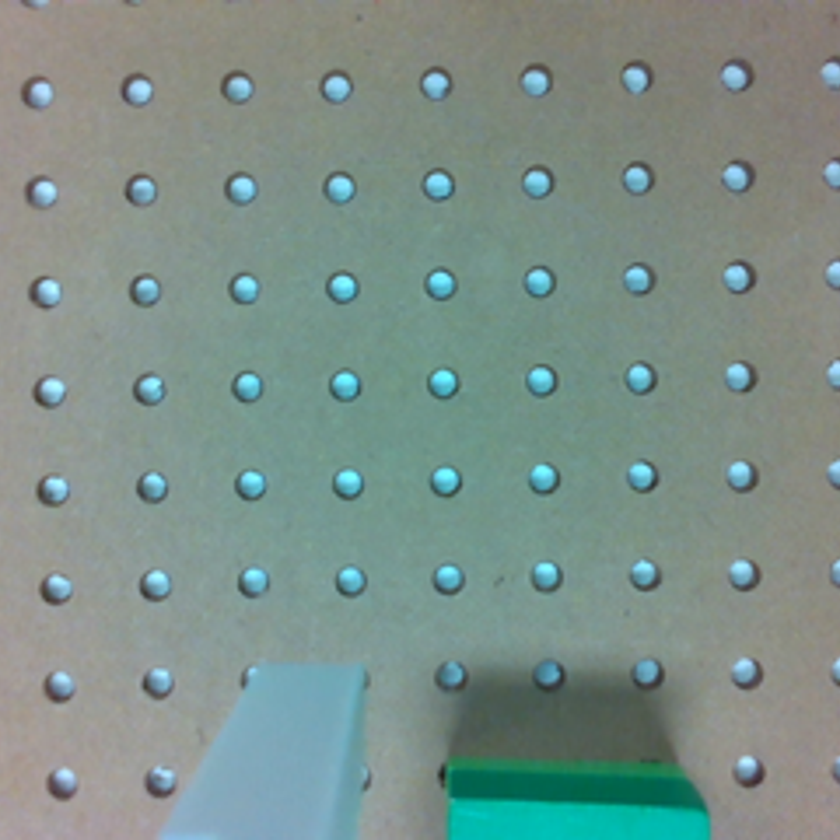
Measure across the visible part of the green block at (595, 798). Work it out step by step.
True size ≈ 5.9 cm
Opposite edges: (449, 798), (701, 798)
Size in the image = 701 - 449 = 252 px
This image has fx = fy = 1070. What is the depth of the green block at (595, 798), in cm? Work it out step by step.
Depth = focal length × true size / size in the image = 1070 × 5.9 / 252 = 25.1 cm
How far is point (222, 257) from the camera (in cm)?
27.4
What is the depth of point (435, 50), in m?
0.27
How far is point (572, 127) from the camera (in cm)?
27.3
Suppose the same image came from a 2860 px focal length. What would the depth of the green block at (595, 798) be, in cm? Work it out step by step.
Depth = focal length × true size / size in the image = 2860 × 5.9 / 252 = 67.0 cm
